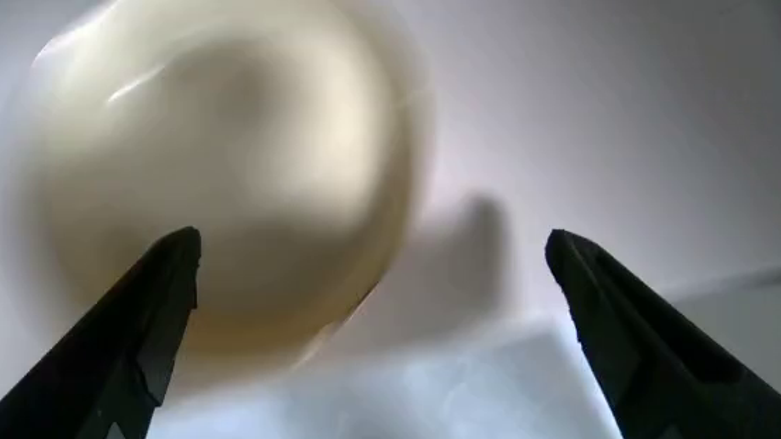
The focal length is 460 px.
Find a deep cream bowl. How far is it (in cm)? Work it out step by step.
Location: (262, 111)
Endpoints: (38, 183), (413, 183)
Size in the image = 413 - 38 = 375 px
True size ≈ 15.3 cm
Distance = focal length · true size / size in the image = 460 · 15.3 / 375 = 18.8 cm
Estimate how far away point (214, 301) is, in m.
0.170
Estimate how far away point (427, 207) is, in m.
0.166
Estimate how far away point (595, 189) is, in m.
0.152
